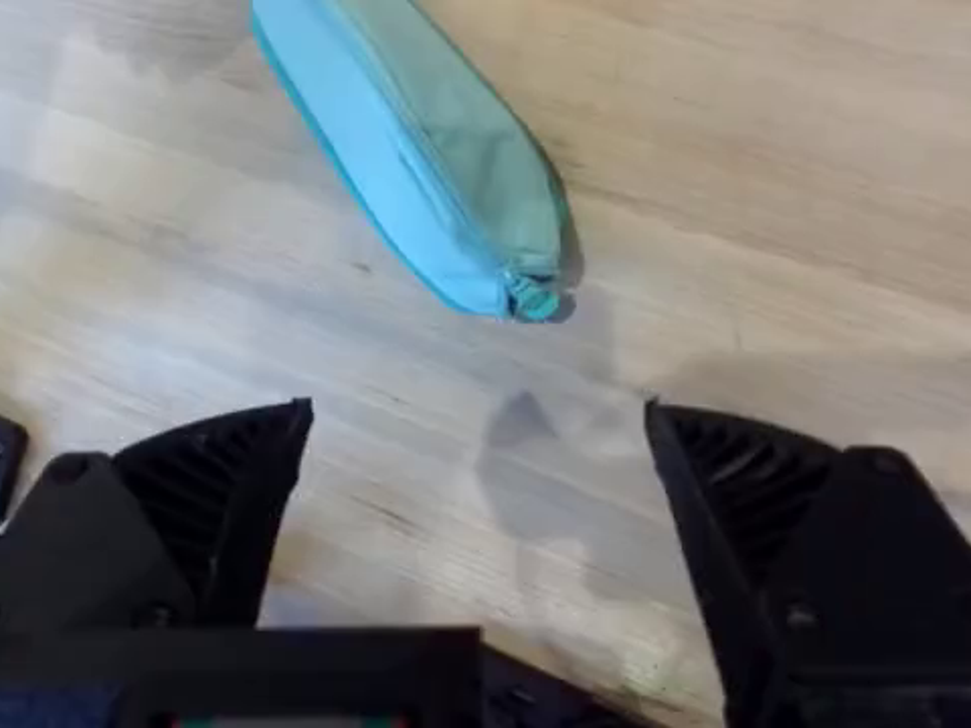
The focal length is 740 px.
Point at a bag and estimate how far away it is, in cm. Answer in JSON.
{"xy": [413, 148], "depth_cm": 32.2}
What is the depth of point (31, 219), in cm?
46.7
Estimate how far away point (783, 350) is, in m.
0.364
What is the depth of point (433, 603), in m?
0.406
